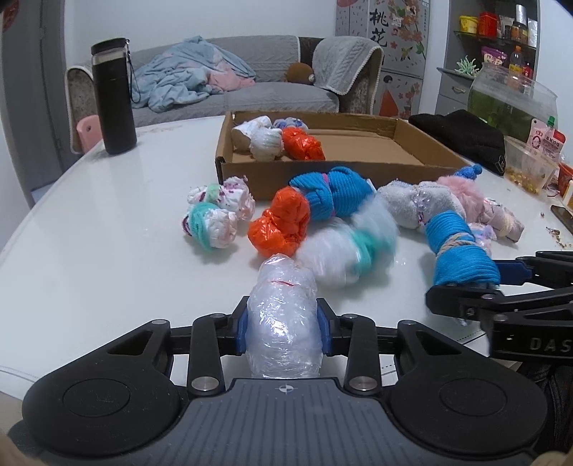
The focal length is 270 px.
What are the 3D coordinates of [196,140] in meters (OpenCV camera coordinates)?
(-0.160, -0.187, 0.439)

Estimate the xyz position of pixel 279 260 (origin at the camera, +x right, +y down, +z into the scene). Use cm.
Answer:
(-0.4, 0.9, 16.1)

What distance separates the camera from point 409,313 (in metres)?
0.176

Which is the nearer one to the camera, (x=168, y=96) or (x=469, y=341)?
(x=469, y=341)

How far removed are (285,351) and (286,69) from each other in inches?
71.62

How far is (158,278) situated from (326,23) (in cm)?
207.4

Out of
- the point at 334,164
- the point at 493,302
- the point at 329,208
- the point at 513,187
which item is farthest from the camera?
the point at 513,187

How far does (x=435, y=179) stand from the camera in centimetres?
28.9

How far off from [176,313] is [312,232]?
135 millimetres

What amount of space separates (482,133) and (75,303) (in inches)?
28.59

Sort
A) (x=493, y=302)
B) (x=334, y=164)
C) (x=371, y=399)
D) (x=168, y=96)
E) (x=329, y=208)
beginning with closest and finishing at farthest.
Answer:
(x=371, y=399) → (x=493, y=302) → (x=329, y=208) → (x=334, y=164) → (x=168, y=96)

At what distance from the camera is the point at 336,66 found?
112.4 cm

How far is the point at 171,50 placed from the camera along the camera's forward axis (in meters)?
1.183

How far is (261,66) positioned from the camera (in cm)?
145.4

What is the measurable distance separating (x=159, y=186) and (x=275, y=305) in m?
0.258

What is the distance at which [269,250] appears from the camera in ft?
0.647

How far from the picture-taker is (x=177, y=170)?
343 mm

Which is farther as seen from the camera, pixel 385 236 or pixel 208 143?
pixel 208 143

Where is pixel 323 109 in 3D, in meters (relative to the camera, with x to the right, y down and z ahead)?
(0.188, -0.673, 1.214)

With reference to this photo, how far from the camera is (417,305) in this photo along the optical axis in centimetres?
18.0

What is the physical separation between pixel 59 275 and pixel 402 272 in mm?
311

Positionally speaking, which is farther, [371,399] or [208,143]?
[208,143]

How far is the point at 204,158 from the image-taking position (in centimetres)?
37.0
